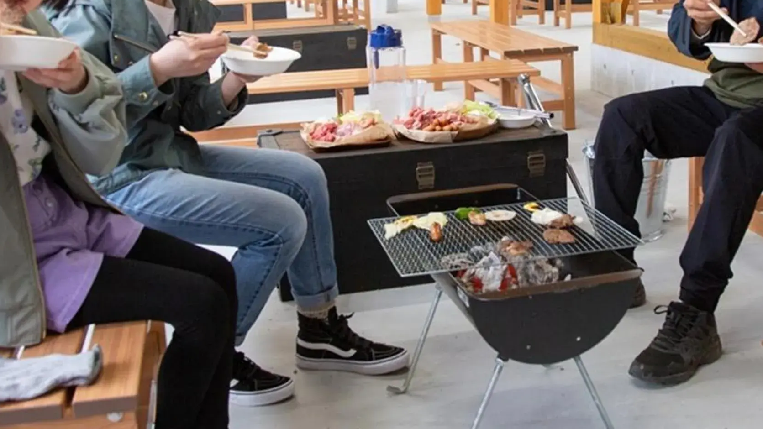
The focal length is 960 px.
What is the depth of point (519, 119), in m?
3.359
